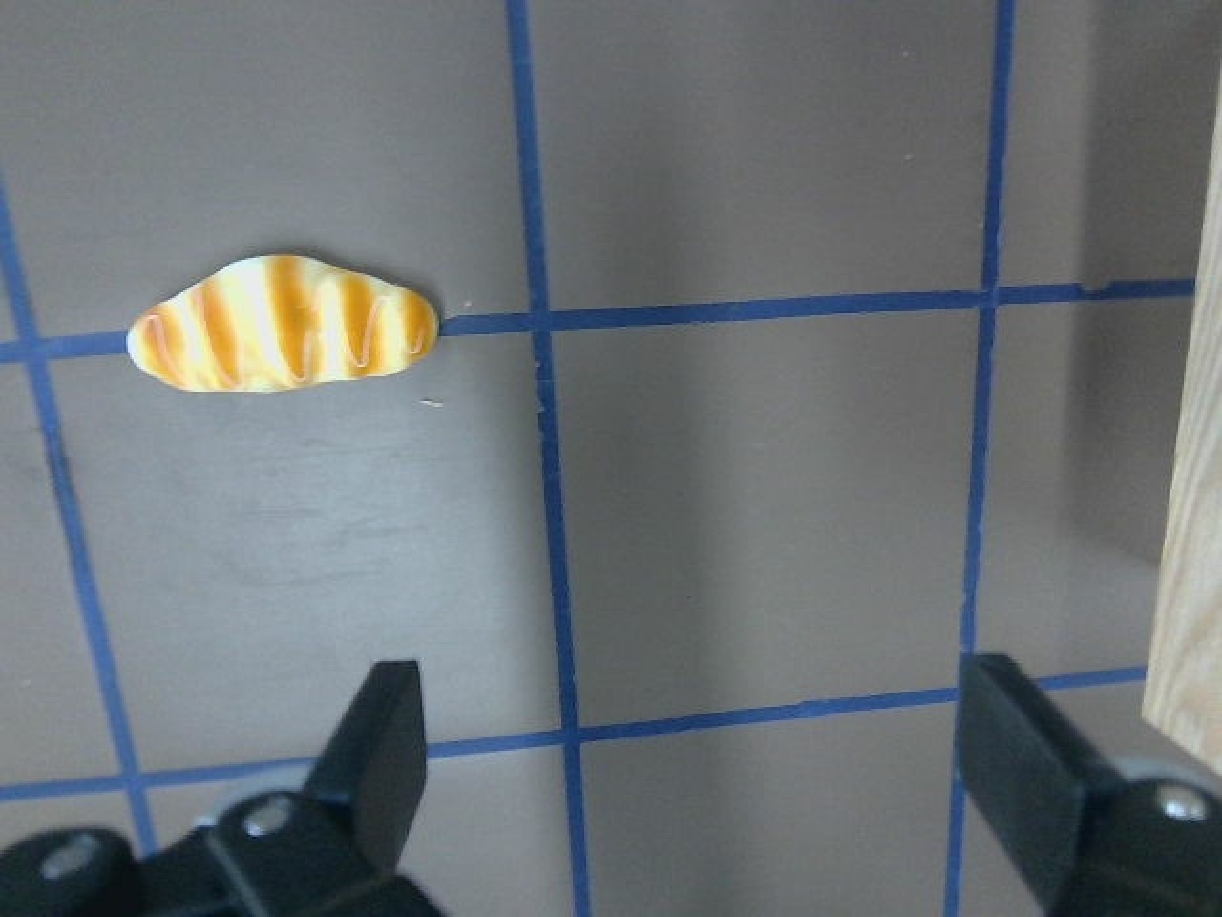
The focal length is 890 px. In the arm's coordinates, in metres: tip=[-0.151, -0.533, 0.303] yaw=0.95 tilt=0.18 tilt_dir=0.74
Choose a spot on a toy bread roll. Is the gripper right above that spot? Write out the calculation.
Toy bread roll: pixel (277, 323)
Where the gripper would land: (552, 384)
Gap right in the image ≈ -0.129 m
Gap up in the image ≈ 0.038 m
Image right, in the arm's axes = (cos(yaw), sin(yaw)) = (cos(0.95), sin(0.95)) = (0.582, 0.813)
Image up, in the arm's axes = (-sin(yaw), cos(yaw)) = (-0.813, 0.582)
Move = gap right * image right + gap up * image up = -0.129 * (0.582, 0.813) + 0.038 * (-0.813, 0.582) = (-0.106, -0.083) m
Target = tip + move = (-0.151, -0.533) + (-0.106, -0.083) = (-0.257, -0.616) m
Distance to move = sqrt((-0.106)^2 + (-0.083)^2) = 0.135 m
Lined up (within 0.02 m)? 0.135 >= 0.02, so no
